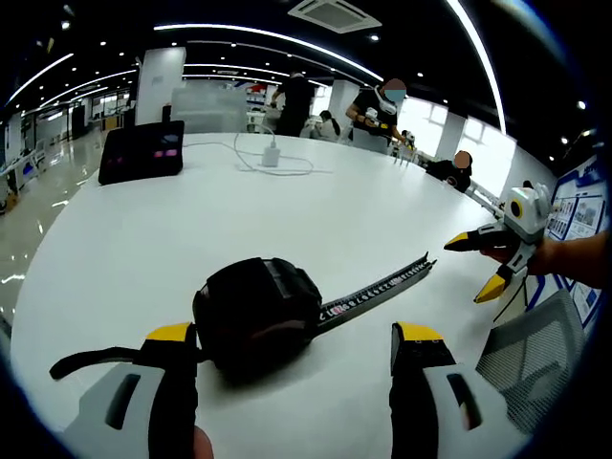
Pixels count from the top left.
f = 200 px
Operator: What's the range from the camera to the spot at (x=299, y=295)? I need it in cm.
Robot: Roughly 10.6 centimetres from the viewpoint.
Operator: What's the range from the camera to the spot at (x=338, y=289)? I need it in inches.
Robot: 8.9 inches from the camera.
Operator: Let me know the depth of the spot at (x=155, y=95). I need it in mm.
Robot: 2776 millimetres from the camera.
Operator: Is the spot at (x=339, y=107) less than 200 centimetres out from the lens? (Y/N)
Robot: N
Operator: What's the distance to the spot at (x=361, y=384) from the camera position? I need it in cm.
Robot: Its depth is about 13.4 centimetres.
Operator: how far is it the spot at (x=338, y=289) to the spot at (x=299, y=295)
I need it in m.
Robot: They're about 0.133 metres apart.
